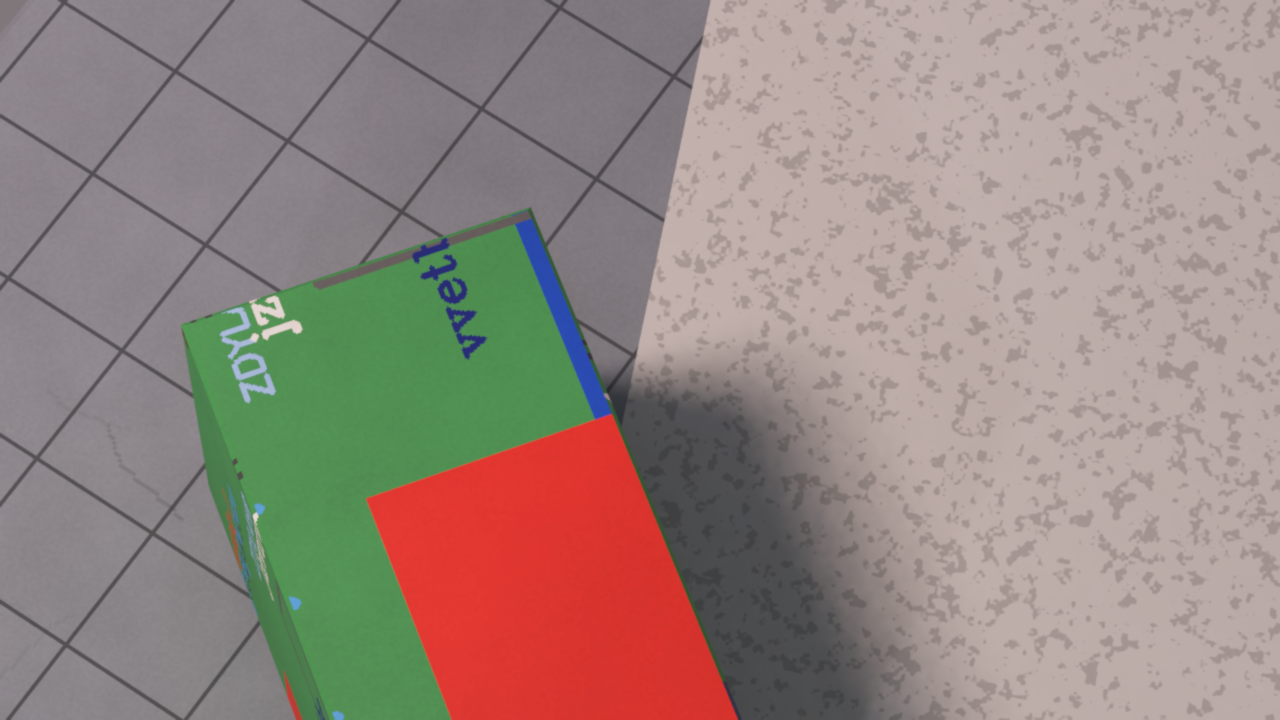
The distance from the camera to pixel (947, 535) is 95.3cm.
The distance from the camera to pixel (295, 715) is 93.3cm.
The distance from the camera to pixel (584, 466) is 87.5cm.
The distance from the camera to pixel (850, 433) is 96.1cm.
